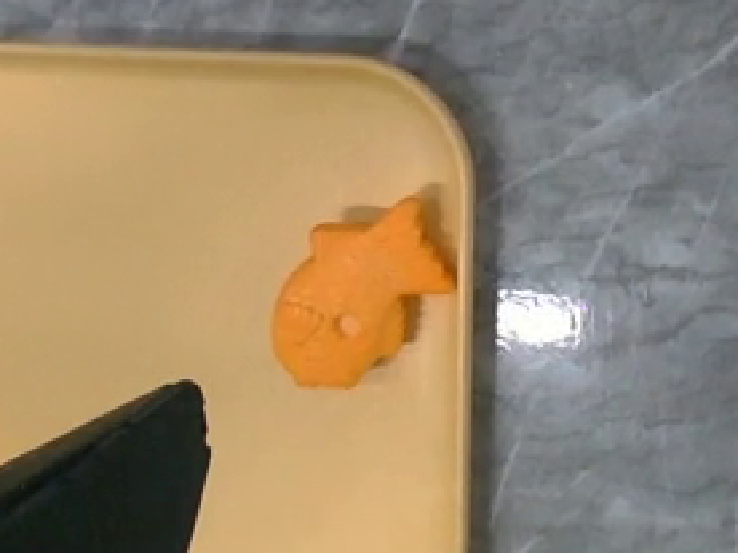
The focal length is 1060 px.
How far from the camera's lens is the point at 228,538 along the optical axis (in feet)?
1.142

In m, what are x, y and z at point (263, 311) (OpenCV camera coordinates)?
(-0.031, 0.010, 0.324)

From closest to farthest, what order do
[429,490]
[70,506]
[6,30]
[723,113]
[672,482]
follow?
[70,506] → [723,113] → [672,482] → [429,490] → [6,30]

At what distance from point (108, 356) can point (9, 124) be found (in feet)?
0.256

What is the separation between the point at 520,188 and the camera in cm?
28.7

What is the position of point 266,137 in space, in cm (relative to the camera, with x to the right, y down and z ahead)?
(-2.9, -4.0, 31.0)

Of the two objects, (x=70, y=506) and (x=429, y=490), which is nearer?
(x=70, y=506)

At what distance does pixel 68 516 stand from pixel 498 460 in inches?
8.20

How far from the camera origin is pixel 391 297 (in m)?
0.293

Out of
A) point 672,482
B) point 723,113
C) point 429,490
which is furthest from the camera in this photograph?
point 429,490

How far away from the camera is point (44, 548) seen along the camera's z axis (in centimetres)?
10.8

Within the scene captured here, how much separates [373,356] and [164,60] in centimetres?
10.3

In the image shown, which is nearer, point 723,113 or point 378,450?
point 723,113

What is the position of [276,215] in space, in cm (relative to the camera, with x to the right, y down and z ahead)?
(-2.6, -1.8, 31.5)

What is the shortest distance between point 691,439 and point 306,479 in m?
0.120

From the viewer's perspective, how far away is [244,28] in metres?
0.309

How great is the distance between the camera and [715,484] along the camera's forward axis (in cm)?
28.3

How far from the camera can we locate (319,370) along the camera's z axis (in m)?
0.302

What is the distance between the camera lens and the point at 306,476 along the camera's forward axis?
331 mm

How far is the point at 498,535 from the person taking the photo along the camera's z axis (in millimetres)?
313

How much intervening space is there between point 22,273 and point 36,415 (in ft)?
0.158

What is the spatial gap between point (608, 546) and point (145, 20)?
20.5 centimetres

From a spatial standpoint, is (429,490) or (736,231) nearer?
(736,231)
